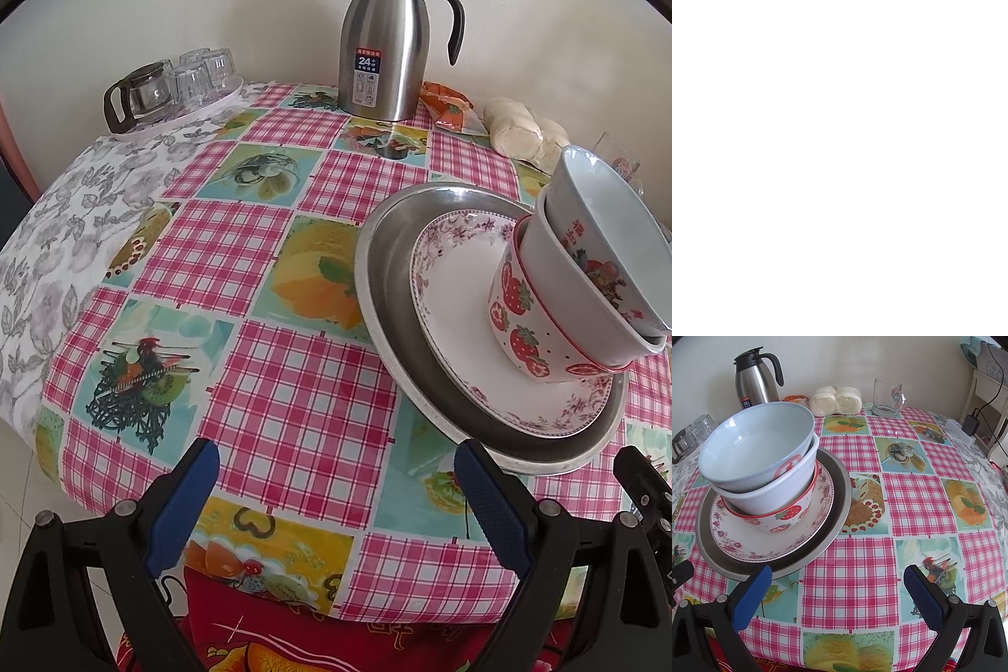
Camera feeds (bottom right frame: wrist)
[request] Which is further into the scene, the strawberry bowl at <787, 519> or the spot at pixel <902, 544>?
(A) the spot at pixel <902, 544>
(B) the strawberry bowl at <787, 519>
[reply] A
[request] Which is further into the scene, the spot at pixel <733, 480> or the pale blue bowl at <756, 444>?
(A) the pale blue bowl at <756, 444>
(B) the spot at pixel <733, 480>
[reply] A
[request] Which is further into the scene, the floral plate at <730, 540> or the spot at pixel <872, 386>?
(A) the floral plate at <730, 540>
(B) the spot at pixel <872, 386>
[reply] B
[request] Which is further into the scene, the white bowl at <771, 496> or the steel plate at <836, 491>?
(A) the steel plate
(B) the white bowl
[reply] A
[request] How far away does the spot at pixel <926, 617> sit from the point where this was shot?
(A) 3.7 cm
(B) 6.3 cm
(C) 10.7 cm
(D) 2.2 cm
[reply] B
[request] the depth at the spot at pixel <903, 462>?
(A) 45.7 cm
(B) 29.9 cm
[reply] B
